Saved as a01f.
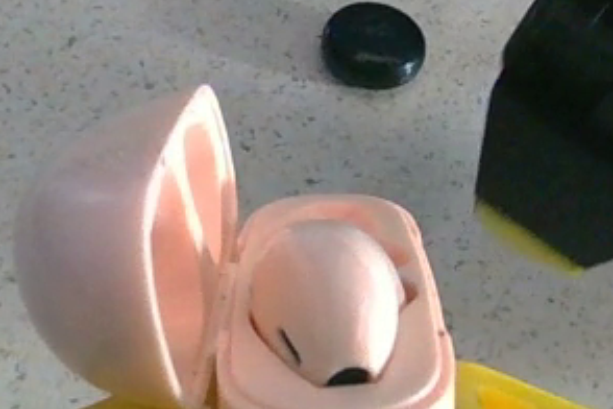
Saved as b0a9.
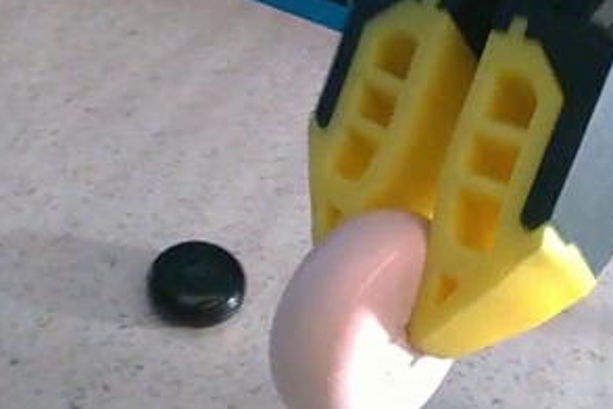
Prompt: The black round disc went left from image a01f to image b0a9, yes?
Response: Yes

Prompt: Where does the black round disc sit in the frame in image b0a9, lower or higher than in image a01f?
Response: Lower

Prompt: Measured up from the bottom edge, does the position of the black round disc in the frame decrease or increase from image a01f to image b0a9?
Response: Decrease

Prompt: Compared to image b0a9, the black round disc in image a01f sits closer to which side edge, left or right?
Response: Right

